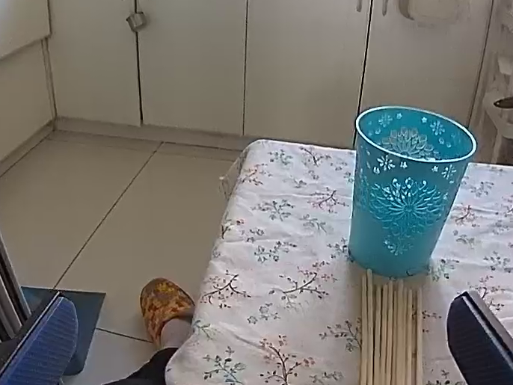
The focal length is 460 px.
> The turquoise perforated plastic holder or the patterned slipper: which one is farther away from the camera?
the patterned slipper
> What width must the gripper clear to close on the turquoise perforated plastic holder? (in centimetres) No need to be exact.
about 11 cm
